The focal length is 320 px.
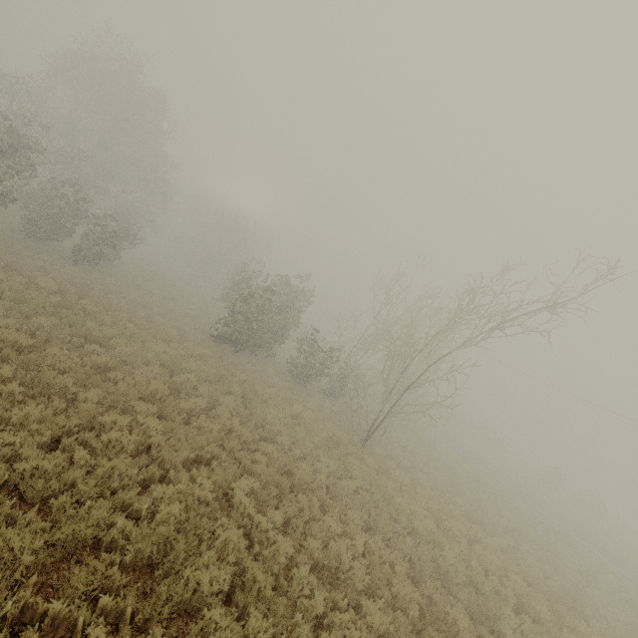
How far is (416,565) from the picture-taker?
825cm

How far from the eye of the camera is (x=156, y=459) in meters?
7.40

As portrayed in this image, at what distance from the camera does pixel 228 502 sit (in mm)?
7438

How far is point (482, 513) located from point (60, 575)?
16571 mm

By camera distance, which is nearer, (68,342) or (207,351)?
(68,342)

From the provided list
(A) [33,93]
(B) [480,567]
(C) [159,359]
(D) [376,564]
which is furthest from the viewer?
(A) [33,93]

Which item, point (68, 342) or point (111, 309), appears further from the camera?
point (111, 309)

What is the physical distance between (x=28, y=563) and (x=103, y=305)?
13087mm

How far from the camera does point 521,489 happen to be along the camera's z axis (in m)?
26.4

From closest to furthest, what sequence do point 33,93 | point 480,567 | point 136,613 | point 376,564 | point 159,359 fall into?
point 136,613 < point 376,564 < point 480,567 < point 159,359 < point 33,93

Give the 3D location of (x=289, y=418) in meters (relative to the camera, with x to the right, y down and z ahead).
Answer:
(-1.27, 4.29, 13.81)

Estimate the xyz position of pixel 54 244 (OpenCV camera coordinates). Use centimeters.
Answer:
(-1901, -533, 2291)

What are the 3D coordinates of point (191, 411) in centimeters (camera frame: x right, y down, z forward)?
(-430, 312, 1078)

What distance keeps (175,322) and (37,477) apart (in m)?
15.0

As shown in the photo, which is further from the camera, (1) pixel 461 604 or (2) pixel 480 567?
(2) pixel 480 567

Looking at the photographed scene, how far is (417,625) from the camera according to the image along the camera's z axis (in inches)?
258

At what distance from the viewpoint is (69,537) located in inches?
172

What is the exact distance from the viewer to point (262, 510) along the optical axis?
7305mm

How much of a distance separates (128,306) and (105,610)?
16.0m

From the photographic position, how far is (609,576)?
16.1 meters

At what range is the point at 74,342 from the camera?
34.3 feet
